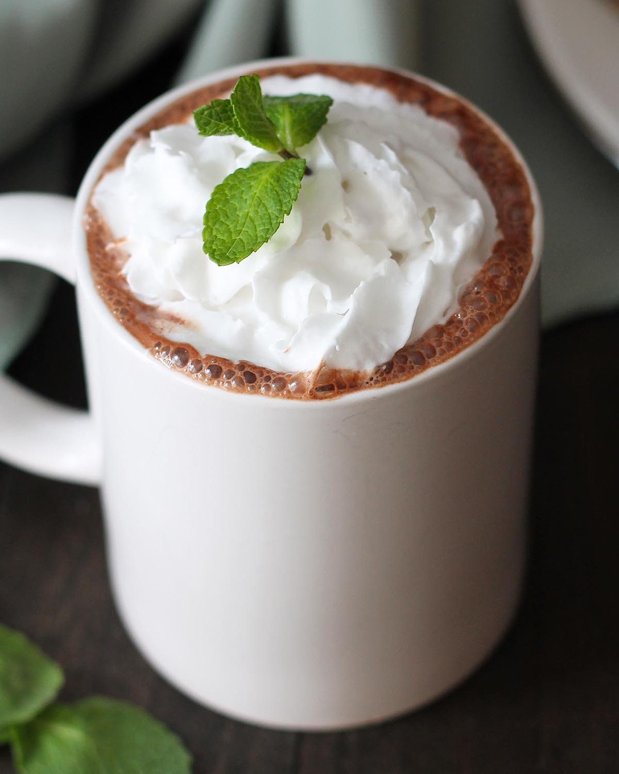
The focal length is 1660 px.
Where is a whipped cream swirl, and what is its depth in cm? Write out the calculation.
Location: (328, 242)
Edge pixels: (127, 252), (495, 218)
Size in the image = √((495 - 127)² + (252 - 218)²) = 370 px
True size ≈ 6.4 cm
Distance = focal length · true size / size in the image = 1660 · 6.4 / 370 = 28.7 cm
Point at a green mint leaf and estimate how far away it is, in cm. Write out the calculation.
Location: (250, 208)
Edge pixels: (208, 255), (295, 159)
Size in the image = √((295 - 208)² + (255 - 159)²) = 130 px
True size ≈ 2.2 cm
Distance = focal length · true size / size in the image = 1660 · 2.2 / 130 = 28.1 cm
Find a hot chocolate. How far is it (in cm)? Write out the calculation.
Location: (335, 364)
Edge pixels: (118, 320), (530, 215)
Size in the image = √((530 - 118)² + (320 - 215)²) = 425 px
True size ≈ 7.4 cm
Distance = focal length · true size / size in the image = 1660 · 7.4 / 425 = 28.9 cm
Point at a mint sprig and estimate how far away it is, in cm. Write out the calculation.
Location: (260, 180)
Edge pixels: (229, 264), (277, 97)
Size in the image = √((277 - 229)² + (264 - 97)²) = 174 px
True size ≈ 3.0 cm
Distance = focal length · true size / size in the image = 1660 · 3.0 / 174 = 28.6 cm
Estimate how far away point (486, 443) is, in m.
0.297
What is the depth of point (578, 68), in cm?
37.0
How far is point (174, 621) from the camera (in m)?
0.330
